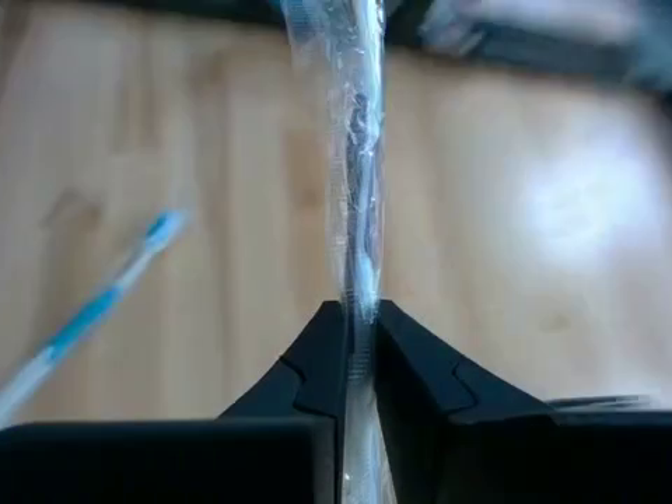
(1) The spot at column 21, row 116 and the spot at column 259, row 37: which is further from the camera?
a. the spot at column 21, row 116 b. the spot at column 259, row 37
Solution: b.
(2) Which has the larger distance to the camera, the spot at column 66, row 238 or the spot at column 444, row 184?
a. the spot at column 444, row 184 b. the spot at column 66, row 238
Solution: a.
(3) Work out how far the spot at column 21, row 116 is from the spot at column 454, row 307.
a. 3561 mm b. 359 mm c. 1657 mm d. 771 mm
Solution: b.
